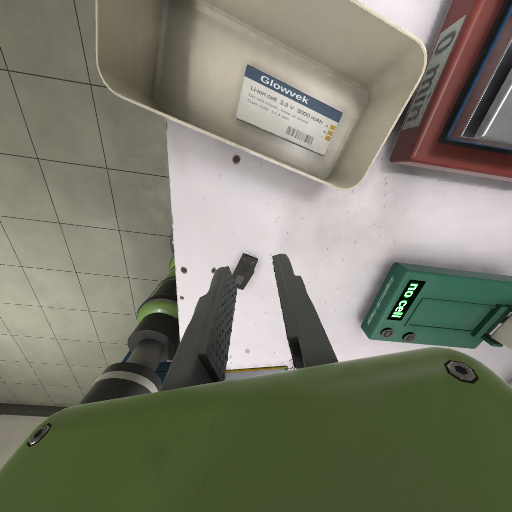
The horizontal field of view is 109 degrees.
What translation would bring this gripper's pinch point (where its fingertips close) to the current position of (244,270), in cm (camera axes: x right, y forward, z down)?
(-1.3, 8.0, 1.1)

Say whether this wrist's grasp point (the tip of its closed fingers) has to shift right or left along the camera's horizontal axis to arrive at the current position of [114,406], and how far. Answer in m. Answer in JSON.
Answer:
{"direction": "left", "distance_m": 0.034}

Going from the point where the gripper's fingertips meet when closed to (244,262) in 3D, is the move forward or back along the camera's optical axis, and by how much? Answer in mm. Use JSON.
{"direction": "forward", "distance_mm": 74}

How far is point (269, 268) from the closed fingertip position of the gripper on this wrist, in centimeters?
8.6

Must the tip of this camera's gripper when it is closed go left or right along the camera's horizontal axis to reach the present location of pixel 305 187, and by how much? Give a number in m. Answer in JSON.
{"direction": "right", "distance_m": 0.053}

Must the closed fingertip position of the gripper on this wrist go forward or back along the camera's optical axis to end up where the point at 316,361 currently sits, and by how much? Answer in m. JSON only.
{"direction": "back", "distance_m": 0.092}

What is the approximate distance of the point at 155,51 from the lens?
0.140 m

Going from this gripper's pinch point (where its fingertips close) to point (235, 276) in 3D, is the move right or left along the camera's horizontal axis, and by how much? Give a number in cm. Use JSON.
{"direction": "left", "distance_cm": 2.4}

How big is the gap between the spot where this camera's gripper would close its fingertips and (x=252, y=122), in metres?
0.125

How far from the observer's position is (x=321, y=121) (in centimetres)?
15.9

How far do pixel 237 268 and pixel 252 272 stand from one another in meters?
0.020

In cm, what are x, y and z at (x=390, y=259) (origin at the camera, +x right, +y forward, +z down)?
(16.8, 22.5, 0.4)

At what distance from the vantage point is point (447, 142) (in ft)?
0.463

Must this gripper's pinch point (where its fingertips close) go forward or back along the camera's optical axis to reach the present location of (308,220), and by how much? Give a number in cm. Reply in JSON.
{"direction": "forward", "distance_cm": 5.7}

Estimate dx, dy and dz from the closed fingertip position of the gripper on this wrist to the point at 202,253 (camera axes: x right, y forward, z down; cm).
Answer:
(-6.3, 7.3, -1.0)

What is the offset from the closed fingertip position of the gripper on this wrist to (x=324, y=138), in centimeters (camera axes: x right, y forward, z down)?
(6.4, 1.8, -11.4)

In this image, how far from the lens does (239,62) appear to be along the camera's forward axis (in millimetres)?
145

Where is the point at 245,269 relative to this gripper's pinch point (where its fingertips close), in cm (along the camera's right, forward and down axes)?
(-1.1, 7.8, 1.0)

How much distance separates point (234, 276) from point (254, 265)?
0.030 meters

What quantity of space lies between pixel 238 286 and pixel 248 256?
4.5 cm
